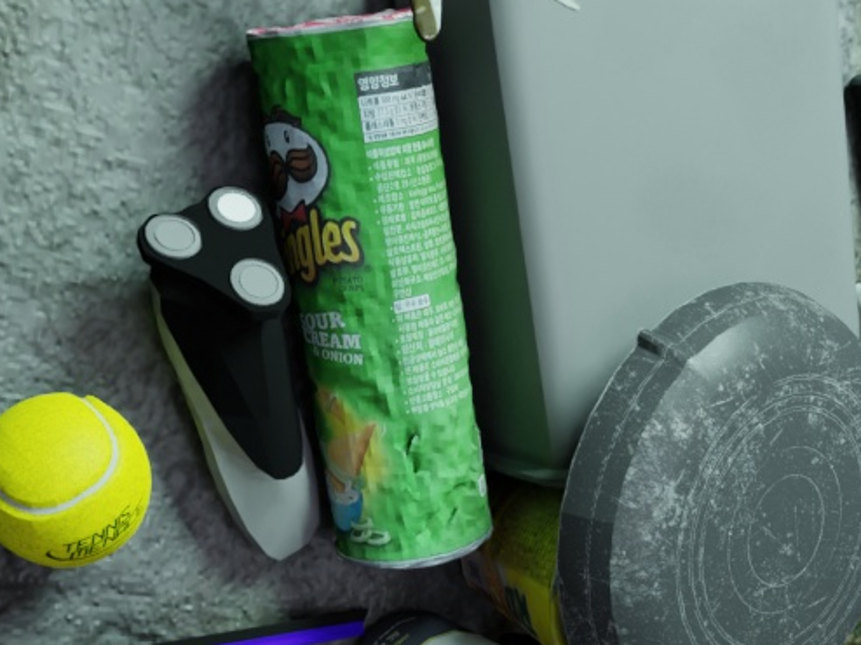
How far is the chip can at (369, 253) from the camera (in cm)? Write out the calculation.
Edges: (334, 16), (415, 567)
True size parallel to the image plane ≈ 23.1 cm
Apparent size = √((415 − 334)² + (567 − 16)²) = 557 px
Focal length ≈ 1600 px
Depth = focal length × true size / apparent size = 1600 × 23.1 / 557 = 66.4 cm
